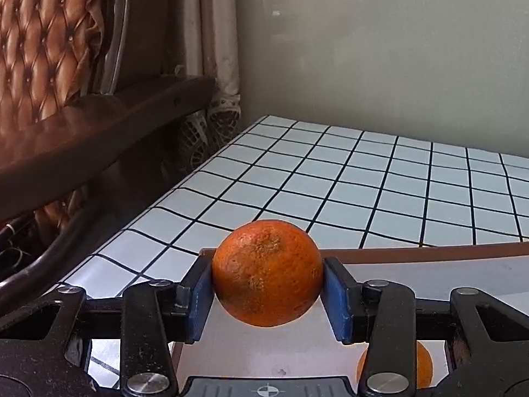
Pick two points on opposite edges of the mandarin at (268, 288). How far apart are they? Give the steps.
True size ≈ 3.8 cm
Edge pixels: (263, 220), (272, 327)
Size in the image = sqrt((272 - 263)^2 + (327 - 220)^2) = 107 px
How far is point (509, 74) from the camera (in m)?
0.47
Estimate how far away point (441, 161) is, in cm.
45.9
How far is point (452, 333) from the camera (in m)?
0.09
